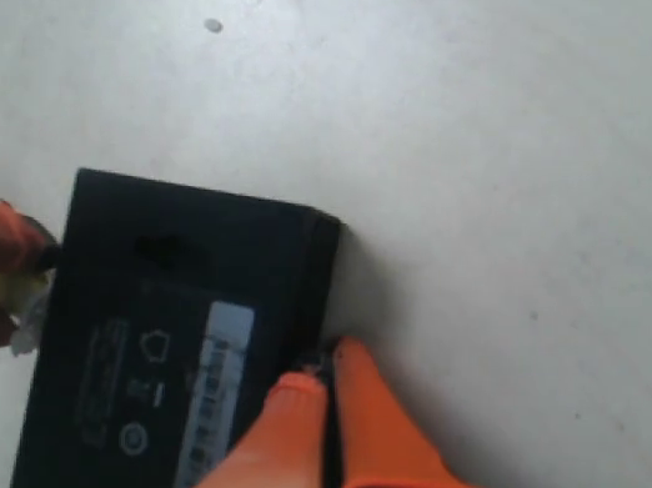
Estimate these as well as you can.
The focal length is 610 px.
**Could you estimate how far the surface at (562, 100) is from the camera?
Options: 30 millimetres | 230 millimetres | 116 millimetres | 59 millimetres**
116 millimetres

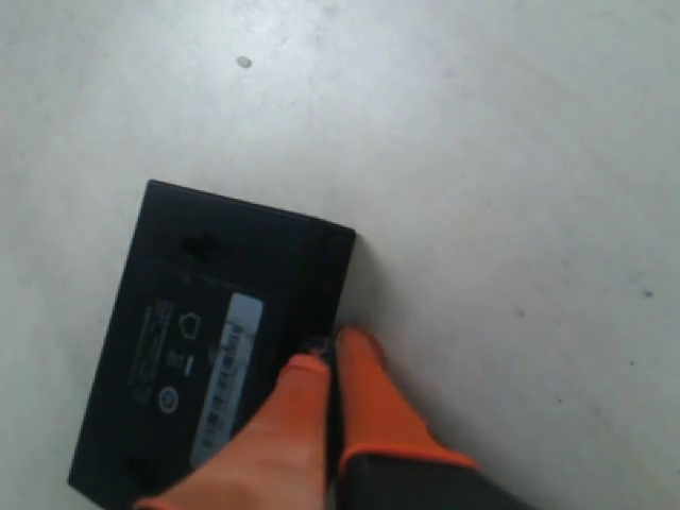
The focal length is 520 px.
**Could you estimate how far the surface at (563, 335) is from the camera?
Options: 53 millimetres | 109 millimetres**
109 millimetres

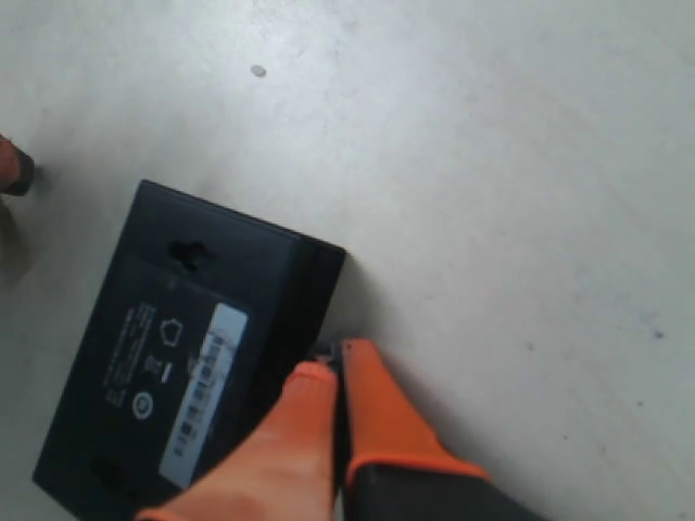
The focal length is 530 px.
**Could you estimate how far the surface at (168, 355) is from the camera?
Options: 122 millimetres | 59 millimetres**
122 millimetres

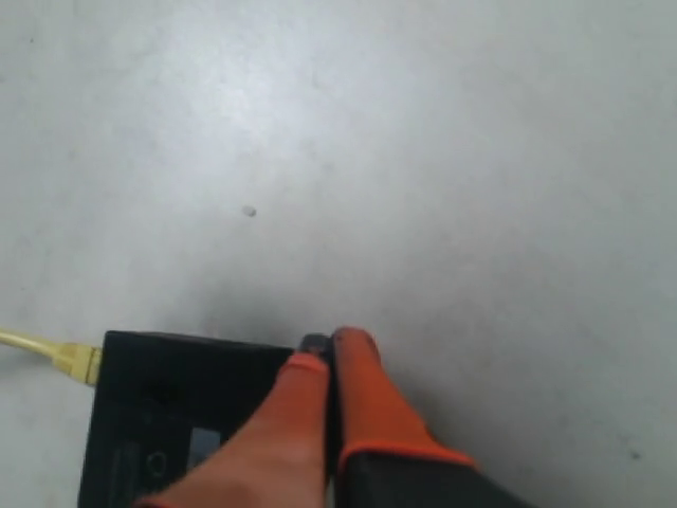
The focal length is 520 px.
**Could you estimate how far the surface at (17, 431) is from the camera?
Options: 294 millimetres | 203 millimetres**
203 millimetres

